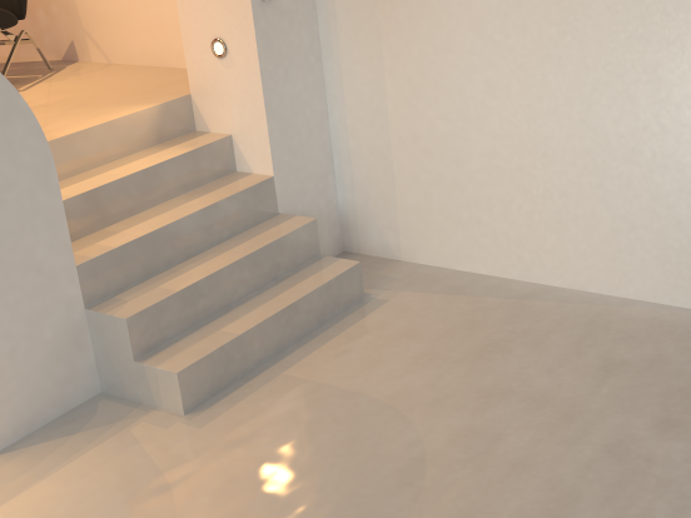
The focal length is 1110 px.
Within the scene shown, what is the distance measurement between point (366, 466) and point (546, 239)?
181cm

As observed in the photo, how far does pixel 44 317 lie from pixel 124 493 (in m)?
0.90

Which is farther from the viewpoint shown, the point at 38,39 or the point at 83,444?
the point at 38,39

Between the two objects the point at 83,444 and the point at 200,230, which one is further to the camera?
the point at 200,230

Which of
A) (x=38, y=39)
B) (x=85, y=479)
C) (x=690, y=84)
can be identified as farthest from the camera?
(x=38, y=39)

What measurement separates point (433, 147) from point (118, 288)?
1.75 m

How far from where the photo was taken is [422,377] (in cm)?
479

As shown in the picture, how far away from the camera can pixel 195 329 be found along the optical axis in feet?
16.5

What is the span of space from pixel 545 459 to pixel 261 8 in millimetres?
2682

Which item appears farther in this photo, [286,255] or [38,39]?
[38,39]

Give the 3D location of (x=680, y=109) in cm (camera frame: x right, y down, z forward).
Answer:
(148, -66, 481)

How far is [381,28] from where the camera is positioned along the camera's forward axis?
562cm

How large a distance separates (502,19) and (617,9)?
590mm

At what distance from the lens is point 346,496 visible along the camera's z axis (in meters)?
4.02

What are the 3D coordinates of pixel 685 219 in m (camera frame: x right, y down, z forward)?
(1.56, -0.18, 4.99)

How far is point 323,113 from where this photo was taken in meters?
5.99

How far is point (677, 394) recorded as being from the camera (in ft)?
14.5

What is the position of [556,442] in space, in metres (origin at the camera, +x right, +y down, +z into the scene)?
(0.80, 0.70, 4.18)

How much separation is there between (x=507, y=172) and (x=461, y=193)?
314 mm

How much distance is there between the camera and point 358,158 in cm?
601

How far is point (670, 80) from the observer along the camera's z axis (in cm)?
479

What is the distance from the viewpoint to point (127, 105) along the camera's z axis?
227 inches

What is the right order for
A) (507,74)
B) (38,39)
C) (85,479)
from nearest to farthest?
1. (85,479)
2. (507,74)
3. (38,39)
